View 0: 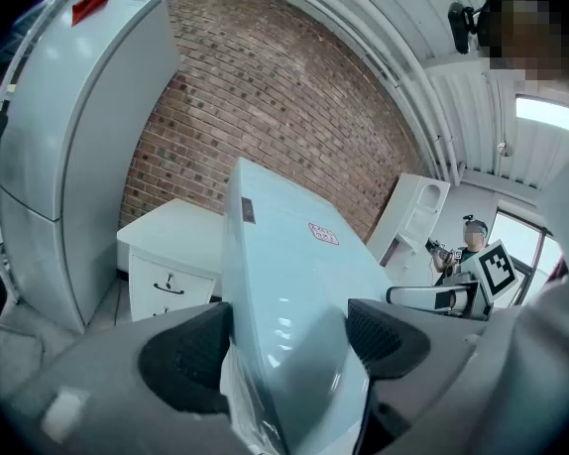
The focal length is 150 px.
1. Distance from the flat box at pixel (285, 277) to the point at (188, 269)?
Approximately 18.2 inches.
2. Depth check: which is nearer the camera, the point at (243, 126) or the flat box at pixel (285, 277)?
The flat box at pixel (285, 277).
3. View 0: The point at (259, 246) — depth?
Approximately 3.8 inches.
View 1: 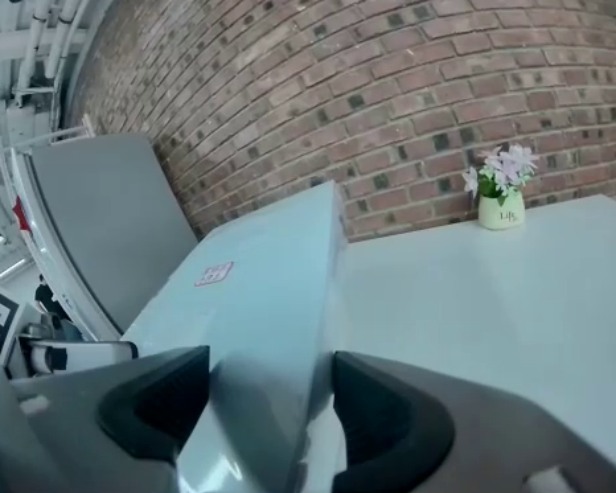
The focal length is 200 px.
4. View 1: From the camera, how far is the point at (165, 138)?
Approximately 27.3 inches.
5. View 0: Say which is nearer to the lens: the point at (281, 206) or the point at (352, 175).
The point at (281, 206).
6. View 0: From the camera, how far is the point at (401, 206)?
Approximately 51.5 inches.
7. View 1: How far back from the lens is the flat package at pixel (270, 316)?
Approximately 4.0 inches.
